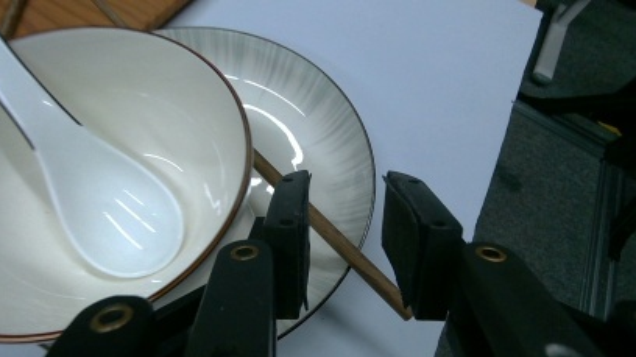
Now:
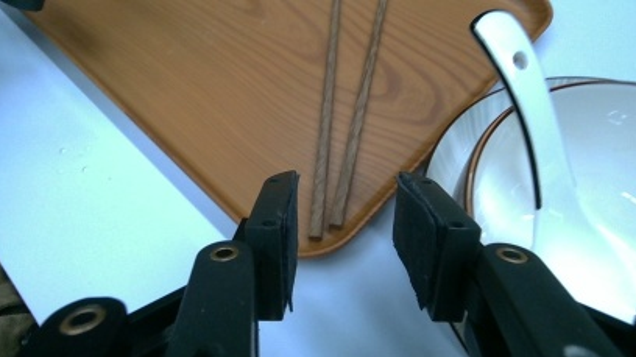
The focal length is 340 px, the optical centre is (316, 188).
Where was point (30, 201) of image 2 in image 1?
out of view
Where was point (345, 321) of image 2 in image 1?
out of view
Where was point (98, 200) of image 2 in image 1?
out of view
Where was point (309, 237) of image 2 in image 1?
out of view
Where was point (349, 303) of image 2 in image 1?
out of view
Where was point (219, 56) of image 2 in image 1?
out of view
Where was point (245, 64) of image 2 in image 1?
out of view
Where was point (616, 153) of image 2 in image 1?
[151, 92]
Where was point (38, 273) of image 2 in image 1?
out of view
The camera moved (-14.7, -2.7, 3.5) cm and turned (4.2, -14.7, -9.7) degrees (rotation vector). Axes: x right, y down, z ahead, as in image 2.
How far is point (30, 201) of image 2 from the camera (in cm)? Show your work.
Same point in image 1: out of view, so can't triangulate
Estimated depth ≈ 18.4 cm
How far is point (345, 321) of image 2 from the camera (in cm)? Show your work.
Same point in image 1: out of view, so can't triangulate
Estimated depth ≈ 15.3 cm
